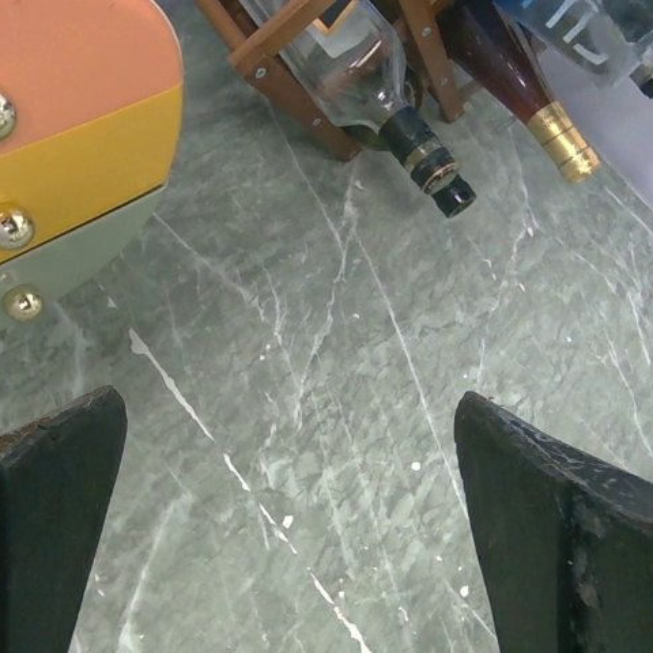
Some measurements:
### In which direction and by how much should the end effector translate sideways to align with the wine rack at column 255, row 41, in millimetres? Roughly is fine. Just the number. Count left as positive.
30

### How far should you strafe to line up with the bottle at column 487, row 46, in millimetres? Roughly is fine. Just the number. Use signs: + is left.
-143

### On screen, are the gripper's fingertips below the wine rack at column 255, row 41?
yes

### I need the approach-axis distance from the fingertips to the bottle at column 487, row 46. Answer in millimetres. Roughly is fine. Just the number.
389

